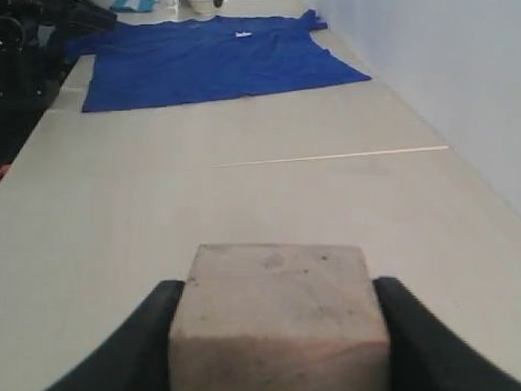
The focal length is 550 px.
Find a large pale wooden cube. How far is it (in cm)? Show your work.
Pixel: (279, 339)
Opposite edges: (170, 350), (389, 350)
Span in pixels = 389 − 170 = 219 px
Real span ≈ 3.6 cm
Distance from the camera = focal length × real span / span in pixels = 550 × 3.6 / 219 = 9.0 cm
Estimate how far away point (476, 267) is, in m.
0.63
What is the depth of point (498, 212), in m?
0.73
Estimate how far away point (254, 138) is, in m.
0.96
